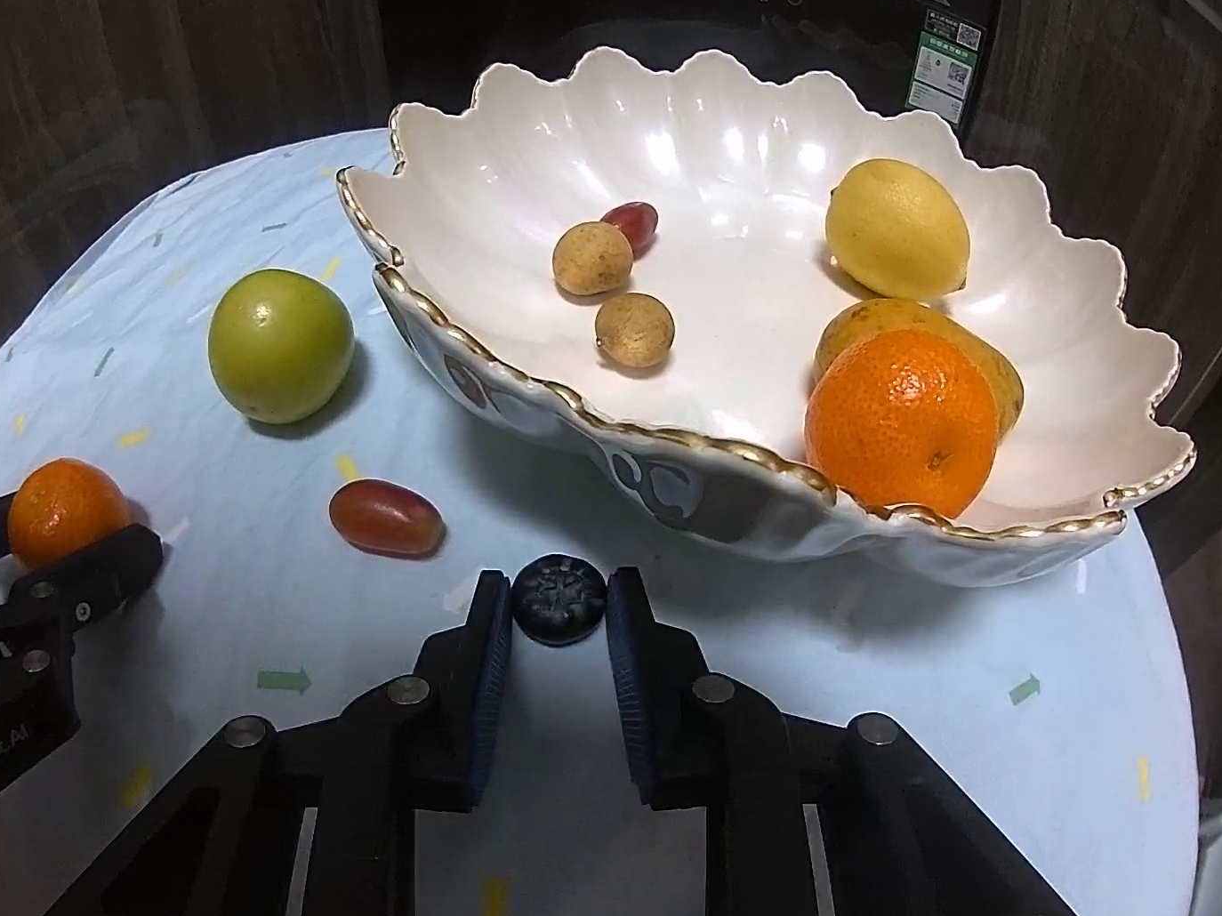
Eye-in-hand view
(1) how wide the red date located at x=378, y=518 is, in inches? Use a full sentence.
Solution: The estimated width of the red date located at x=378, y=518 is 0.7 in.
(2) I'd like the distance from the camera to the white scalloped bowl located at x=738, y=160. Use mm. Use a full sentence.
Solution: The white scalloped bowl located at x=738, y=160 appears at a camera distance of 238 mm.
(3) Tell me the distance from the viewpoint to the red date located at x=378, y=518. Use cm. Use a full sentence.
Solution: Seen from the camera, the red date located at x=378, y=518 lies at a depth of 13.1 cm.
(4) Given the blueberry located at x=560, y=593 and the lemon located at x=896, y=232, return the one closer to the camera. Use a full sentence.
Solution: Measured from the camera, the closer of the blueberry located at x=560, y=593 and the lemon located at x=896, y=232 is the blueberry.
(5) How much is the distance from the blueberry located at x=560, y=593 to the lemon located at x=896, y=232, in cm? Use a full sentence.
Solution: The vector from the blueberry located at x=560, y=593 to the lemon located at x=896, y=232 has a length of 17.0 cm.
